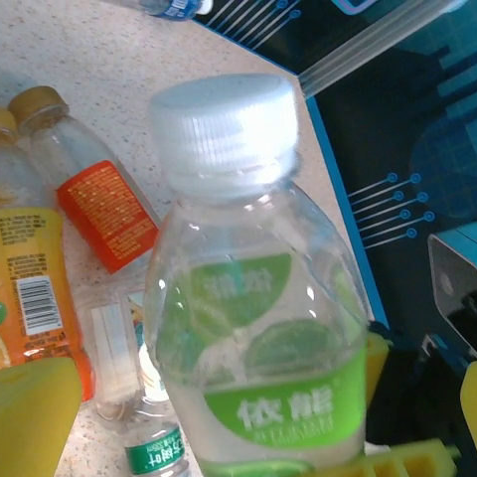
Sideways move to line up with the orange-red label at pixel x=96, y=199, please. [centimetres] Reply in plain English.
In the left-right direction, the orange-red label at pixel x=96, y=199 is displaced from the claw by 12.8 centimetres to the left.
Sideways move to line up with the small green-cap bottle at pixel x=150, y=442, please. [centimetres] Reply in plain English.
In the left-right direction, the small green-cap bottle at pixel x=150, y=442 is displaced from the claw by 8.1 centimetres to the left.
Sideways move to line up with the orange juice bottle at pixel x=16, y=288, please. [centimetres] Reply in plain English.
In the left-right direction, the orange juice bottle at pixel x=16, y=288 is displaced from the claw by 14.5 centimetres to the left.
